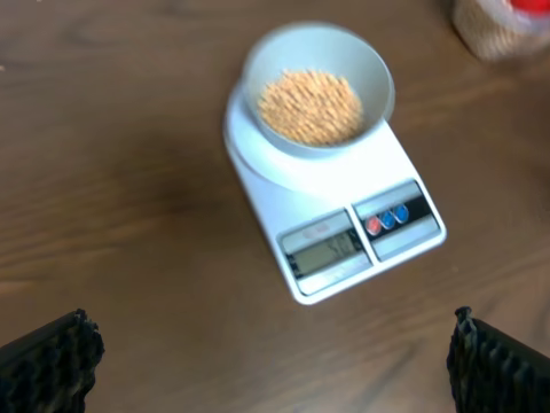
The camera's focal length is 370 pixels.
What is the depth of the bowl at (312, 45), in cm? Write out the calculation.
True size ≈ 11.6 cm
Edge pixels: (281, 27), (351, 145)
Size in pixels = sqrt((351 - 281)^2 + (145 - 27)^2) = 137 px
Depth = focal length * true size / size in pixels = 370 * 11.6 / 137 = 31.3 cm
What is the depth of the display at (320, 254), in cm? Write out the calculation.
True size ≈ 5.5 cm
Edge pixels: (295, 265), (353, 241)
Size in pixels = sqrt((353 - 295)^2 + (265 - 241)^2) = 63 px
Depth = focal length * true size / size in pixels = 370 * 5.5 / 63 = 32.3 cm
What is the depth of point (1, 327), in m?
0.301
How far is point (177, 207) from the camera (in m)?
0.345
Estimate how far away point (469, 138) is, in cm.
39.0
